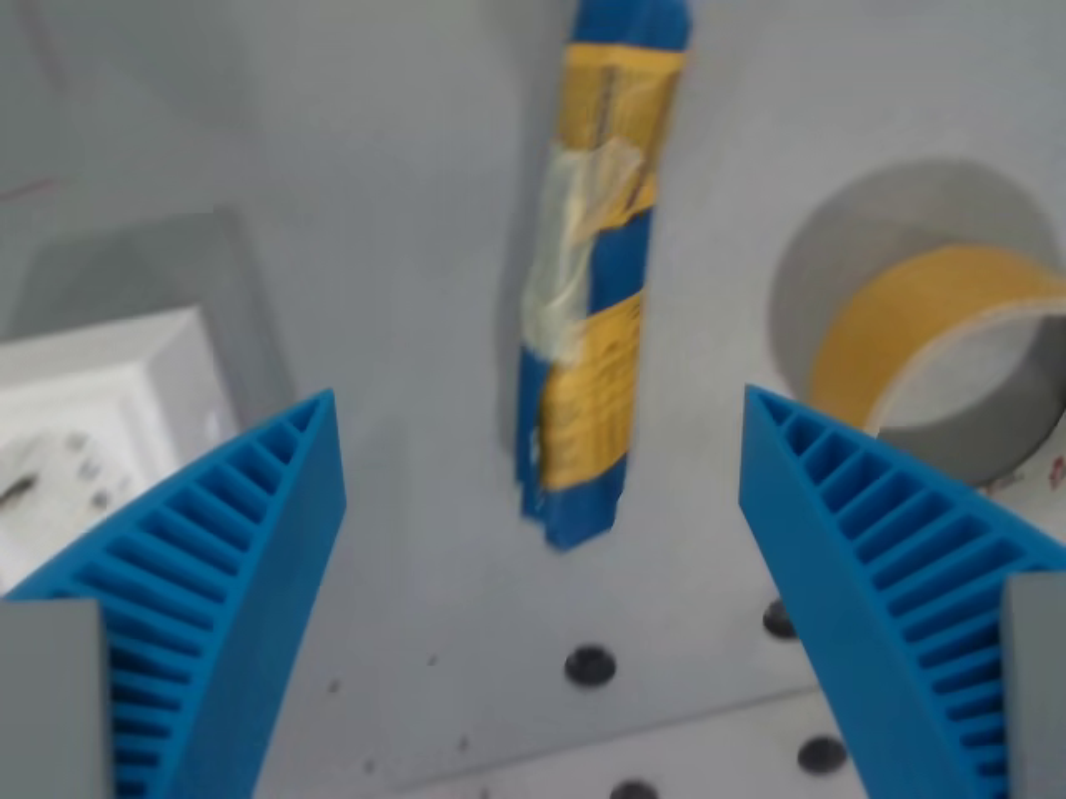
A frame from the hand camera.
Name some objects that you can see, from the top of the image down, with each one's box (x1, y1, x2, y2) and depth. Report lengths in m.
1. yellow tape roll: [811, 246, 1066, 436]; 0.272 m
2. white box: [0, 310, 237, 591]; 0.262 m

